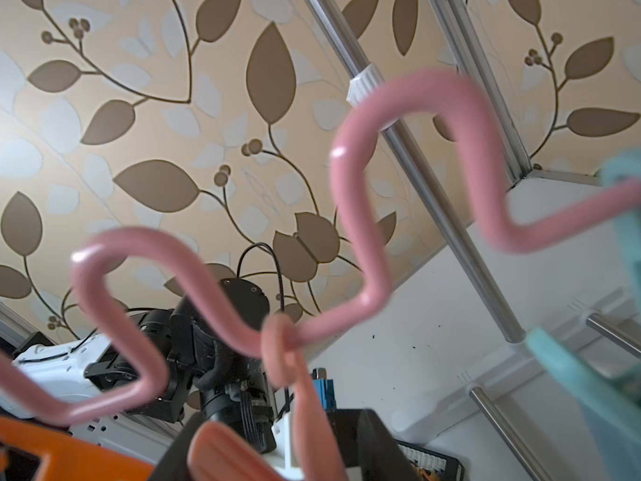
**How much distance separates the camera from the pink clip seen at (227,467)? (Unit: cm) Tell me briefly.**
7.2 cm from the camera.

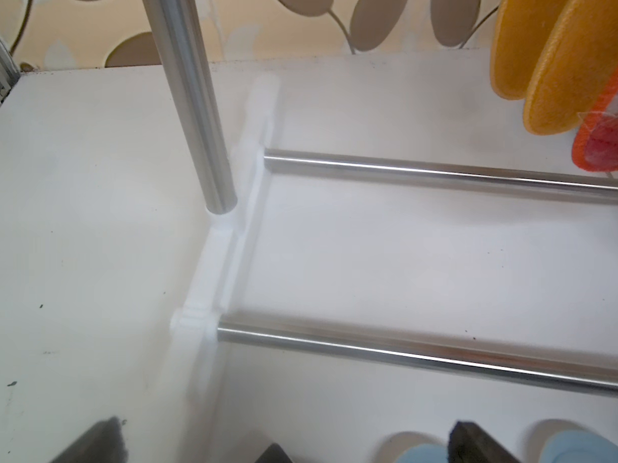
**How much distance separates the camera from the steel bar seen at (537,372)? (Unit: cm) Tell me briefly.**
20.8 cm from the camera.

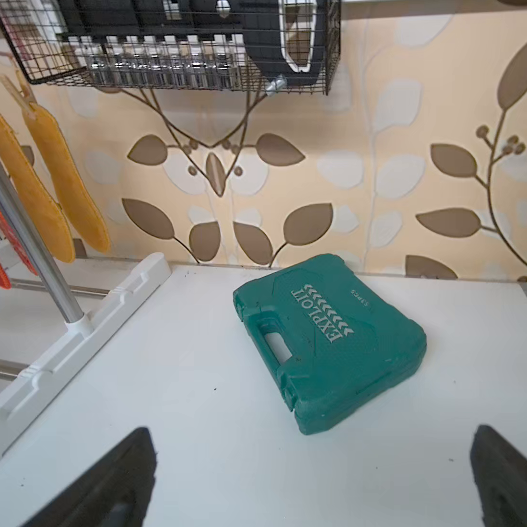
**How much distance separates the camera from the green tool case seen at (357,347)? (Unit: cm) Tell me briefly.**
40.1 cm from the camera.

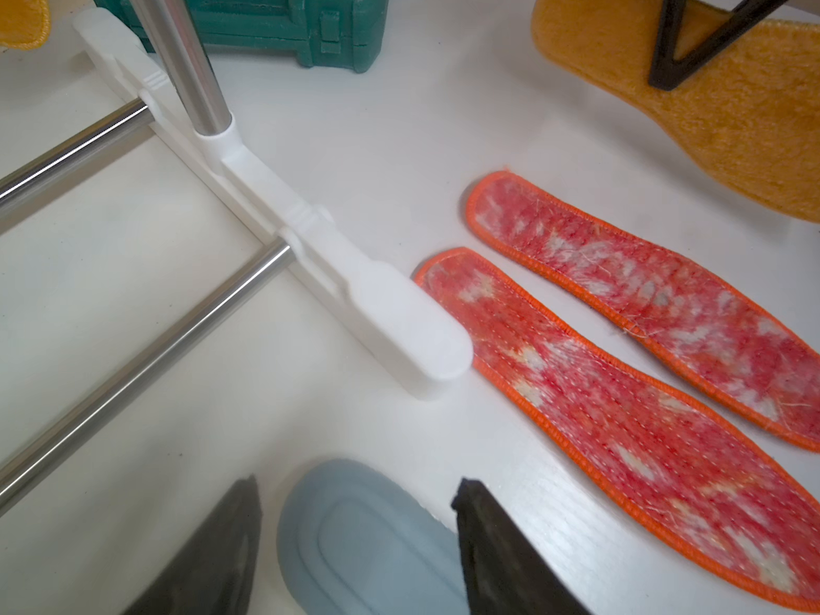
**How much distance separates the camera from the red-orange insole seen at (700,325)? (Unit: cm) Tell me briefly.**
21.2 cm from the camera.

